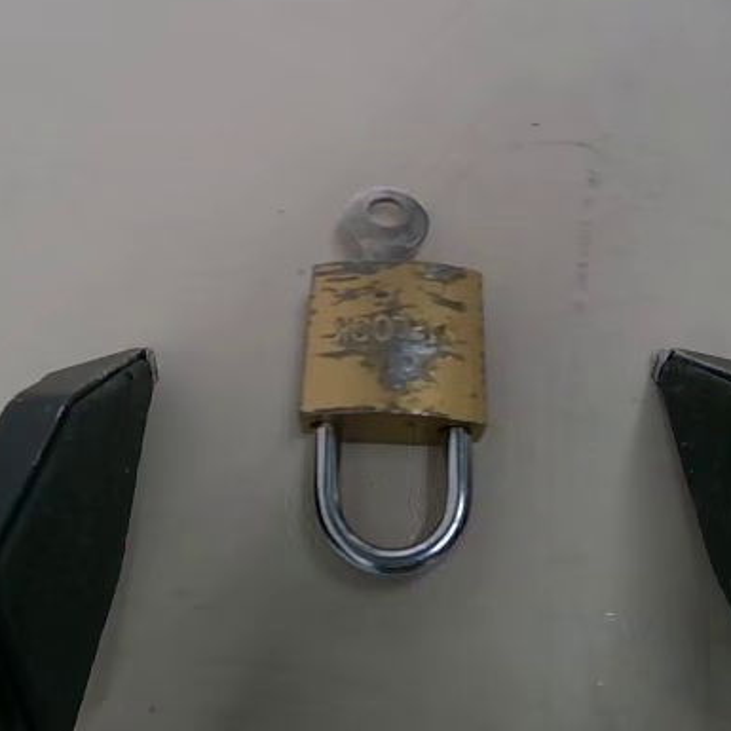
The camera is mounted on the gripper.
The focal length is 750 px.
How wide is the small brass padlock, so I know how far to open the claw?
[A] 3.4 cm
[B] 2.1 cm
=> [B]
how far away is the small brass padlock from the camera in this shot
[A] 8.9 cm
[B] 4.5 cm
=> [A]
